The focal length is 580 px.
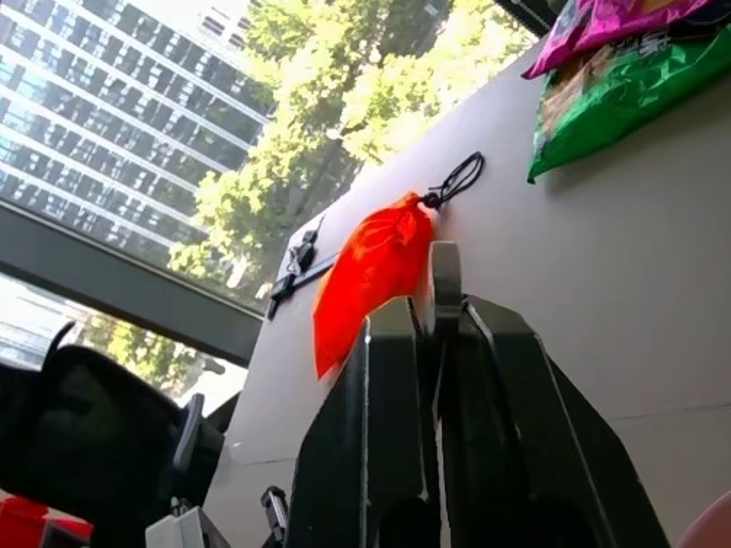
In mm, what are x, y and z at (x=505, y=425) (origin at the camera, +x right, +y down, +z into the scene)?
(16, 17, 65)

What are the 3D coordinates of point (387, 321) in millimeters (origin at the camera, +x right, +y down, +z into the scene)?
(3, 7, 84)

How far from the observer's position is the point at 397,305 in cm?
9.2

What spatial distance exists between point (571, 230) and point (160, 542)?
32.7 cm

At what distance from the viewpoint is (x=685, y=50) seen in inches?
13.97

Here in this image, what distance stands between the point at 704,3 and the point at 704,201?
122 millimetres

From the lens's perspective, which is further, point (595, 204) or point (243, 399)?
point (243, 399)

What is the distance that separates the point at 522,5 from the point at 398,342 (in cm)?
73.7

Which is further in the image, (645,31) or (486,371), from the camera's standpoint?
(645,31)

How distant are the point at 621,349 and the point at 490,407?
0.959 feet

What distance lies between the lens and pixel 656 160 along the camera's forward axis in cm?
37.8

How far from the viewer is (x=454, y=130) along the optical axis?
0.658 metres

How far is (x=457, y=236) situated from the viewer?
54.8cm

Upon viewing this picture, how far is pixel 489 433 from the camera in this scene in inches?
2.59

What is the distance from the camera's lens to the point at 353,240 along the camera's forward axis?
0.578 metres

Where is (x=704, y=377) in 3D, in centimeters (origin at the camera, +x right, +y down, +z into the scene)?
(16.7, 5.1, 27.7)

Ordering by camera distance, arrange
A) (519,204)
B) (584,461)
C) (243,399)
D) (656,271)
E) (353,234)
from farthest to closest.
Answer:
(243,399) → (353,234) → (519,204) → (656,271) → (584,461)

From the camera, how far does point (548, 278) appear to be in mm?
412

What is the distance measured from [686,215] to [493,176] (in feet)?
0.733

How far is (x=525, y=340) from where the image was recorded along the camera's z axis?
2.98 inches

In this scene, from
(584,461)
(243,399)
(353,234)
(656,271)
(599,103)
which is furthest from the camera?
(243,399)

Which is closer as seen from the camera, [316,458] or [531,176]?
[316,458]

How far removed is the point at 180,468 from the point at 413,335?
97.1 centimetres
